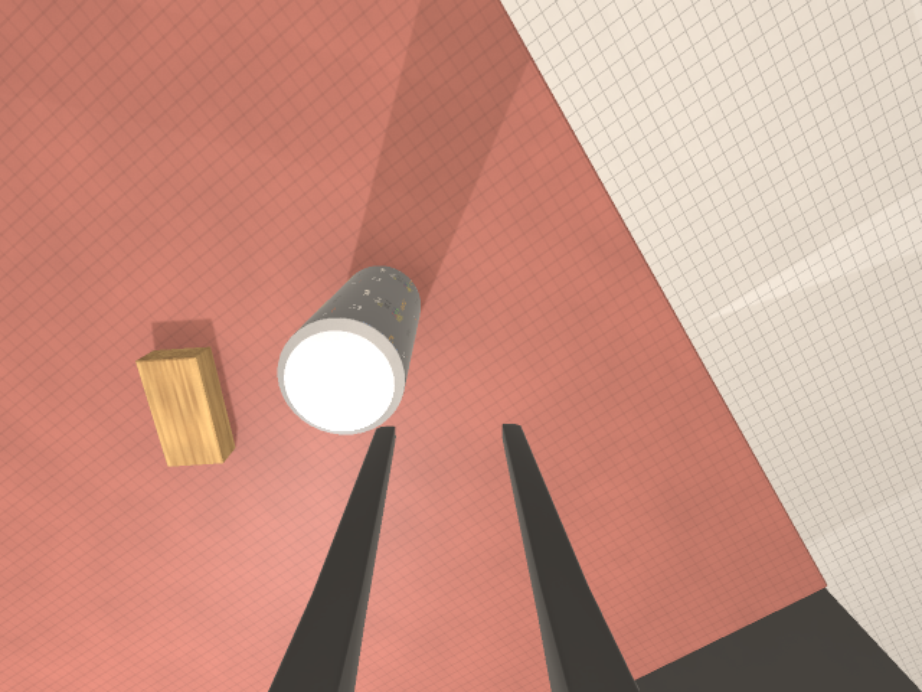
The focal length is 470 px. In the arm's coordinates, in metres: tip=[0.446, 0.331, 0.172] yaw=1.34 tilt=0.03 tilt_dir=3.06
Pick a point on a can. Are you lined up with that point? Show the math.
Can: at (353, 353)
Going straight down, the gripper lands at: (448, 295)
Error right in the picture ≈ -0.038 m
Error up in the picture ≈ 0.008 m, ignoring height (the point only appears below the landing spot because of the viewpoint)
Picture right, in the arm's axes = (cos(yaw), sin(yaw)) = (cos(1.34), sin(1.34)) = (0.229, 0.973)
Picture up, in the arm's axes = (-sin(yaw), cos(yaw)) = (-0.973, 0.229)
Move = error right × picture right + error up × picture up = -0.038 × (0.229, 0.973) + 0.008 × (-0.973, 0.229) = (-0.016, -0.035) m
New position = tip + move = (0.446, 0.331) + (-0.016, -0.035) = (0.430, 0.296) m
Length of the move = √((-0.016)² + (-0.035)²) = 0.038 m
Lined up (within 0.02 m)? 0.038 ≥ 0.02, so no
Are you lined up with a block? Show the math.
Block: at (186, 405)
Going straight down, the gripper lands at: (448, 295)
Error right in the picture ≈ -0.177 m
Error up in the picture ≈ -0.069 m
Picture right, in the arm's axes = (cos(yaw), sin(yaw)) = (cos(1.34), sin(1.34)) = (0.229, 0.973)
Picture up, in the arm's axes = (-sin(yaw), cos(yaw)) = (-0.973, 0.229)
Move = error right × picture right + error up × picture up = -0.177 × (0.229, 0.973) + (-0.069) × (-0.973, 0.229) = (0.027, -0.188) m
New position = tip + move = (0.446, 0.331) + (0.027, -0.188) = (0.473, 0.143) m
Length of the move = √(0.027² + (-0.188)²) = 0.190 m
Lined up (within 0.02 m)? 0.190 ≥ 0.02, so no
